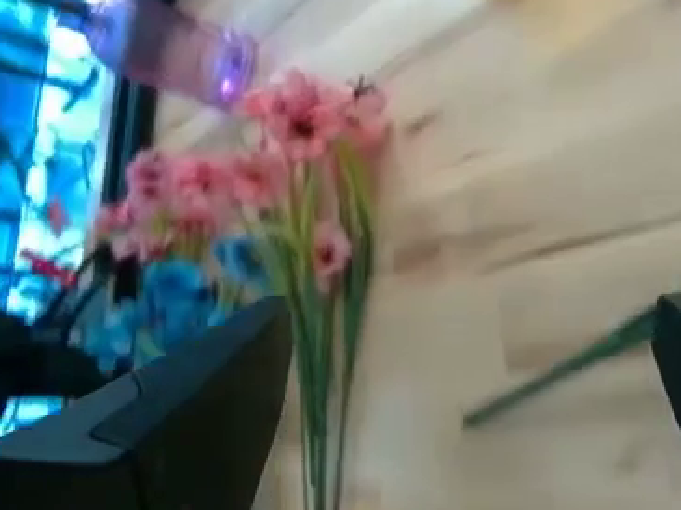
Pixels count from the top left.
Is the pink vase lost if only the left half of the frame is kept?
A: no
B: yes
A
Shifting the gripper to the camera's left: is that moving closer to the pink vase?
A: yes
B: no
A
